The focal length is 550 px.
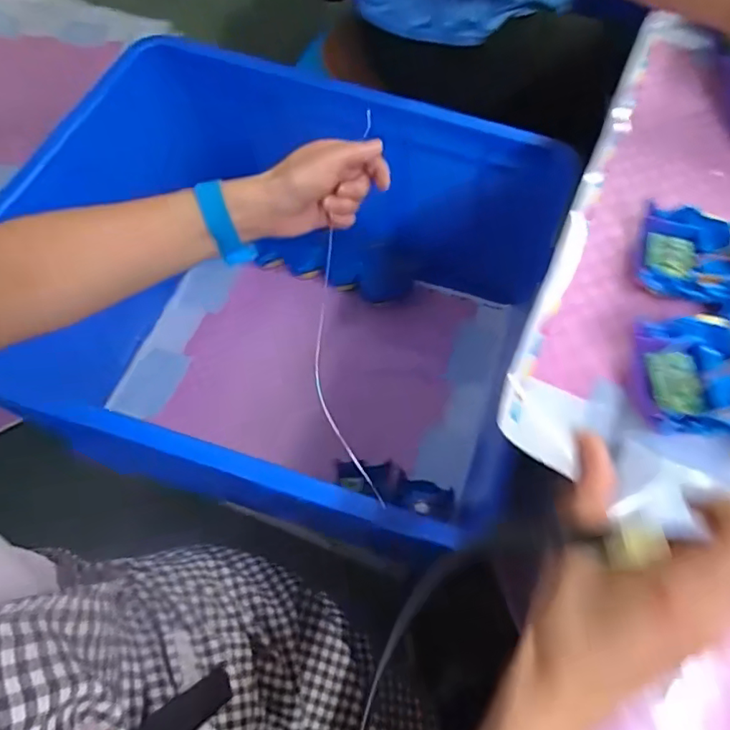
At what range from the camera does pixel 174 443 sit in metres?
0.509

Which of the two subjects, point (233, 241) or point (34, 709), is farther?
point (233, 241)

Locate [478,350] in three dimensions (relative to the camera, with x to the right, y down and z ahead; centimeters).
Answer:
(19.2, -2.7, 89.8)

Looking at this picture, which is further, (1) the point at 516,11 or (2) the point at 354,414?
(2) the point at 354,414

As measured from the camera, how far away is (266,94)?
734 mm

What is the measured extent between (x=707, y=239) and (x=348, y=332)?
23.71 inches

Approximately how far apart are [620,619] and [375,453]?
0.656m

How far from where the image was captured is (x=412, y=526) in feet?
1.549

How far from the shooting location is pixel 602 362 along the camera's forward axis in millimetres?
385

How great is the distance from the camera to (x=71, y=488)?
2.925ft

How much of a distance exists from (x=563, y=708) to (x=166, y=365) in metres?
0.809

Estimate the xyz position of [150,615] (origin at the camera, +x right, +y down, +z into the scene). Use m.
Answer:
(-0.153, 0.183, 0.450)

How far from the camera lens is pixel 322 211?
18.90 inches

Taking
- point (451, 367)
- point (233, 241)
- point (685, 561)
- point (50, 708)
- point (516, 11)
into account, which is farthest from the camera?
point (451, 367)

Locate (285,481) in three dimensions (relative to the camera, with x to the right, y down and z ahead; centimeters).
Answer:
(-6.3, 9.6, 49.0)

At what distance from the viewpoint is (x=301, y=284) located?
0.941 m

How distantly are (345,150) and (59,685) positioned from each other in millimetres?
374

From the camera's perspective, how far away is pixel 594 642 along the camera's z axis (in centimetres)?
23.1

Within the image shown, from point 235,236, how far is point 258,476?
201 millimetres

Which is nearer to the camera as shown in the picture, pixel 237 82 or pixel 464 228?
pixel 237 82

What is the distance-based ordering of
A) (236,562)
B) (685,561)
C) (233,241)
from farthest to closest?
1. (236,562)
2. (233,241)
3. (685,561)

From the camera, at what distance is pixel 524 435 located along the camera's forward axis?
1.208 ft

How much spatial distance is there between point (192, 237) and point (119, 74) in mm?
458
